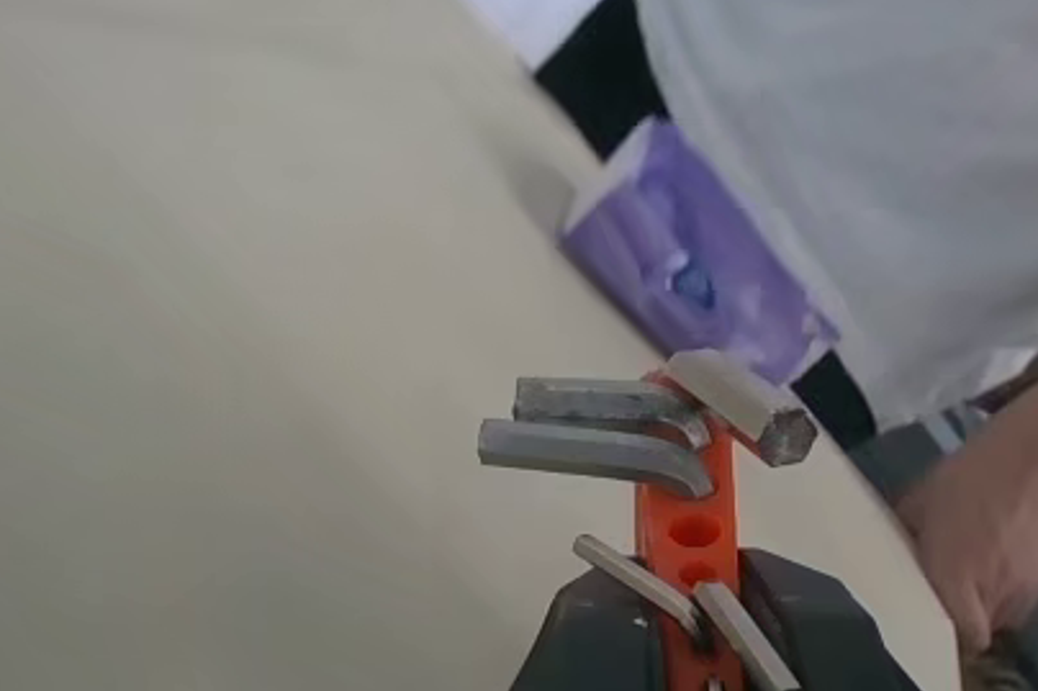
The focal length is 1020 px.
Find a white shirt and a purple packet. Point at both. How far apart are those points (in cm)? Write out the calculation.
White shirt: at (1011, 88), depth ≈ 64.1 cm
Purple packet: at (671, 265), depth ≈ 50.0 cm
Gap in the image plane ≈ 26.9 cm
Depth gap = 64.1 - 50.0 = 14.1 cm
Distance = sqrt(gap in the image plane^2 + depth gap^2) = sqrt(26.9^2 + 14.1^2) = 30.4 cm
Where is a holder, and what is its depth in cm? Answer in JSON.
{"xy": [687, 509], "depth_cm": 9.4}
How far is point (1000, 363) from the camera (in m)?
0.741
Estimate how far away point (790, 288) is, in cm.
55.3
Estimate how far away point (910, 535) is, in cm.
72.1
